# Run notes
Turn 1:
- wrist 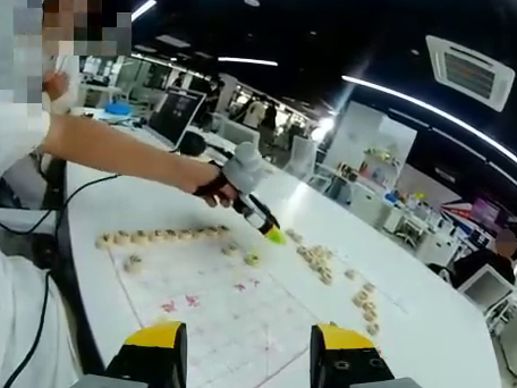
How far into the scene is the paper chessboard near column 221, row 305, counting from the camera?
29.9 centimeters
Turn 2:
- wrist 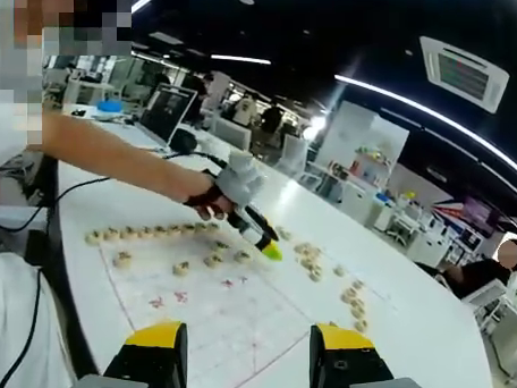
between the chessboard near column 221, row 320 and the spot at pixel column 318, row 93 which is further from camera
the spot at pixel column 318, row 93
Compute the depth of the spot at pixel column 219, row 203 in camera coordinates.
39.7 centimeters
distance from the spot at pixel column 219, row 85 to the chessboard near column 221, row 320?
537.4 centimeters
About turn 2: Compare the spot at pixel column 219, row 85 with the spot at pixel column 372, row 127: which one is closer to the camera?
the spot at pixel column 372, row 127
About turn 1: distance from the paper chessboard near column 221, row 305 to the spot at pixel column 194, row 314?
4.6 centimeters
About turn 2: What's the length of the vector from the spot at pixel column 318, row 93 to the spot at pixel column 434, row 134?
291.1 centimeters
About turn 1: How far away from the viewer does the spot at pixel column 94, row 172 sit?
50.2 centimeters
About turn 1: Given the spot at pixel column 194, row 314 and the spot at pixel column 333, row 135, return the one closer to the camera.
the spot at pixel column 194, row 314
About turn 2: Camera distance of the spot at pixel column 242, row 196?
39.0 centimeters
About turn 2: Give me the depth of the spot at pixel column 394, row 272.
70.1 centimeters
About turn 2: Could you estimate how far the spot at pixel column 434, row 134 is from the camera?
432.1 centimeters
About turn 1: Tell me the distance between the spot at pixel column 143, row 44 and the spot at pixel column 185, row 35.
120.4 centimeters
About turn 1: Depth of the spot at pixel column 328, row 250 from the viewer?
61.3 centimeters
